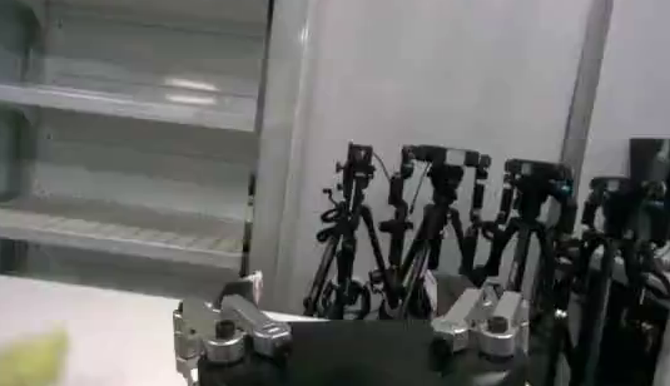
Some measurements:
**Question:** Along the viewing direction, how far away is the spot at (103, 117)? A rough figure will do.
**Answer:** 1.4 metres

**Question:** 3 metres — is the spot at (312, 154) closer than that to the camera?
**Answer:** yes

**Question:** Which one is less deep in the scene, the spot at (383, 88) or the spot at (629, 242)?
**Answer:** the spot at (629, 242)

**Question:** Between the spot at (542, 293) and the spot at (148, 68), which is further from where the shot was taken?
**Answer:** the spot at (148, 68)

